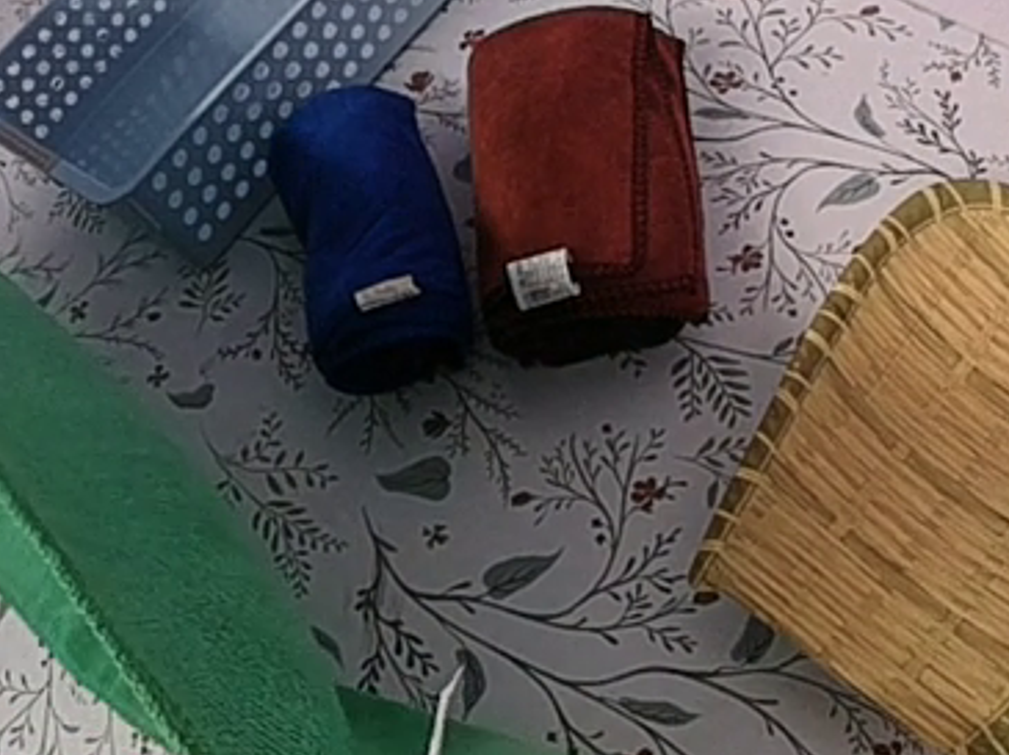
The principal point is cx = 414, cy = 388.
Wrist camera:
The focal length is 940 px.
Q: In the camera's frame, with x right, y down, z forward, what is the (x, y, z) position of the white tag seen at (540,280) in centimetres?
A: (4.7, -3.9, 34.6)
